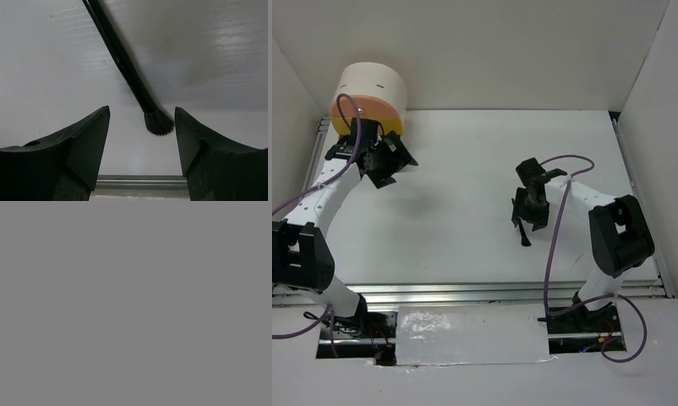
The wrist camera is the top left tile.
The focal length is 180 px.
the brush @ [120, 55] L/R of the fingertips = Left.
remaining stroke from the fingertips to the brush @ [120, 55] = 1.0 in.
